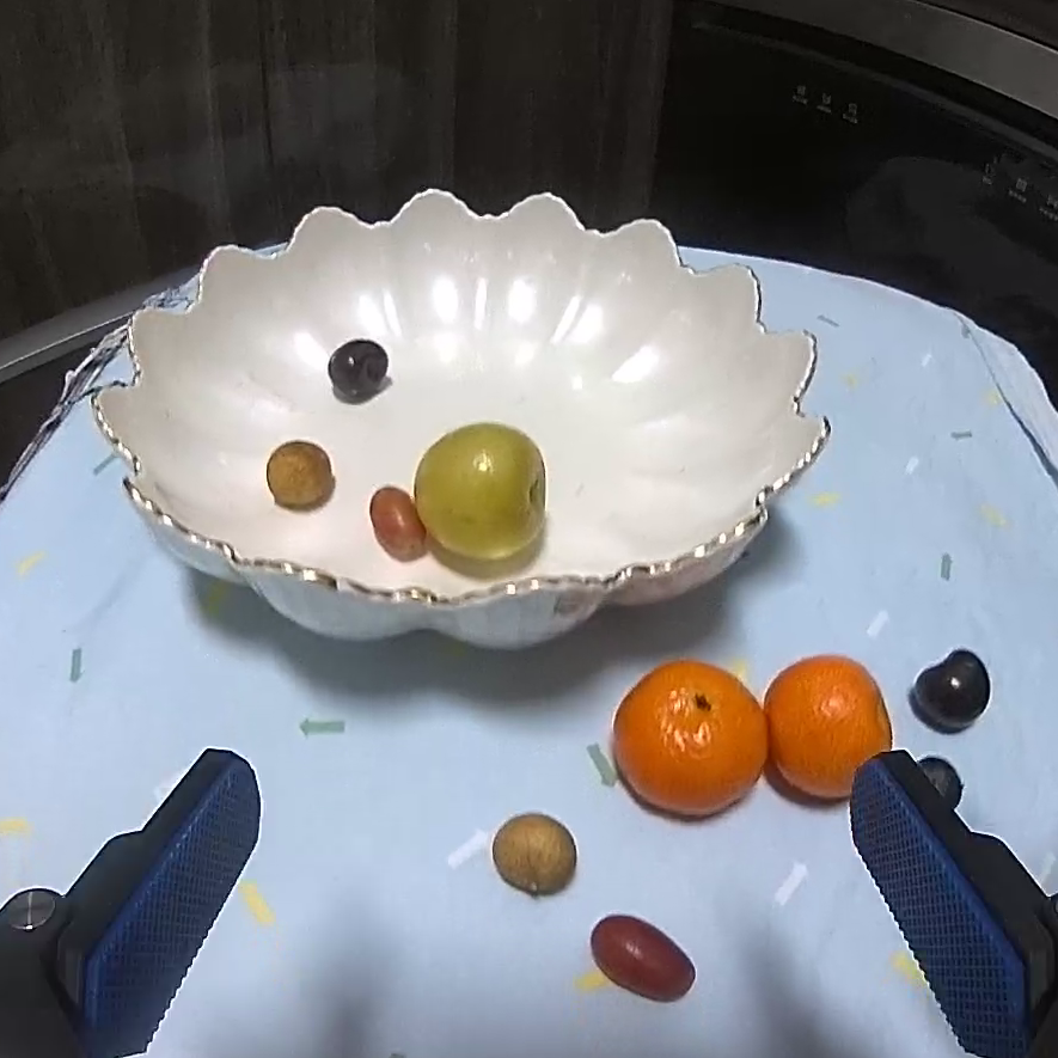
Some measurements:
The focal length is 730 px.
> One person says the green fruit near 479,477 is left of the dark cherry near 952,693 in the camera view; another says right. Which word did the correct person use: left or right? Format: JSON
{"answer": "left"}
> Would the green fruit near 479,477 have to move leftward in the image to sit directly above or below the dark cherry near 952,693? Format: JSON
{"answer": "no"}
